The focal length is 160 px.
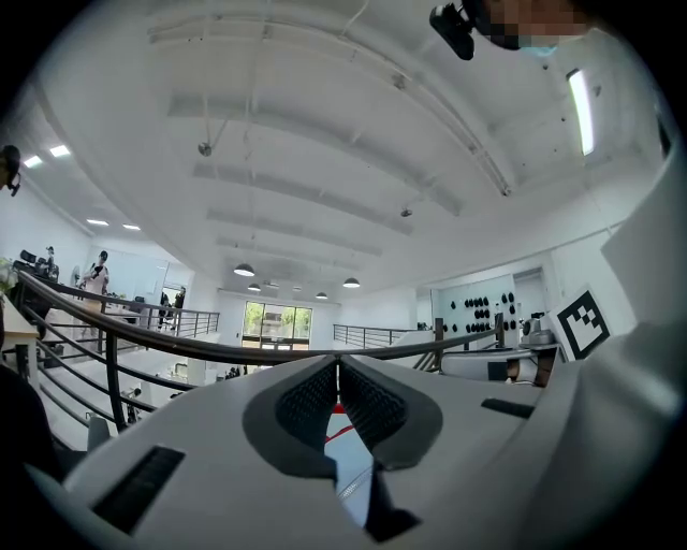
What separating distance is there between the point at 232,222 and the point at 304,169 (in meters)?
2.767

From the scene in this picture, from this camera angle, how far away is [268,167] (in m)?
2.707

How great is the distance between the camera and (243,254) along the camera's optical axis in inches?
237.71

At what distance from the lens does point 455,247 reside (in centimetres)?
360.0

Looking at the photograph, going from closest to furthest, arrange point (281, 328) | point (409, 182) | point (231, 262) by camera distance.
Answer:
point (409, 182)
point (231, 262)
point (281, 328)

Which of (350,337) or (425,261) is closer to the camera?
(425,261)

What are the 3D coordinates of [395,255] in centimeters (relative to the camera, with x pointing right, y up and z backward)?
(188.8, 70.8, -554.0)

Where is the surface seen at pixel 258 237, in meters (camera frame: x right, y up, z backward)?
(-2.885, 1.283, -5.150)

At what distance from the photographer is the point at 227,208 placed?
3.778 metres

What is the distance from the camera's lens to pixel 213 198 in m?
3.277

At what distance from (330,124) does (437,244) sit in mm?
3850

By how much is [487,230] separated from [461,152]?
76.13 inches

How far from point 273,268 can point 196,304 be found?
3559mm

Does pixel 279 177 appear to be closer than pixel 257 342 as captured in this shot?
Yes

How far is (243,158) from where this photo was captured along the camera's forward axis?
2.413m

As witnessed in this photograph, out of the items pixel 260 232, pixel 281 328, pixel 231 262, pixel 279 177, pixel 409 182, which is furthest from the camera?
pixel 281 328

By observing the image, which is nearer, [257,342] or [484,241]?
[484,241]

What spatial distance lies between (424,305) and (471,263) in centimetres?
280.5

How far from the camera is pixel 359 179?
9.883 ft

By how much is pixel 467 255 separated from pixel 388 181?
8.354 feet

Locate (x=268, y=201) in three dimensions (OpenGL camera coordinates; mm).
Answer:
(-1822, 1841, -3643)

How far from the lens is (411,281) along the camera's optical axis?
15.583 feet

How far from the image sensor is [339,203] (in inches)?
146.21
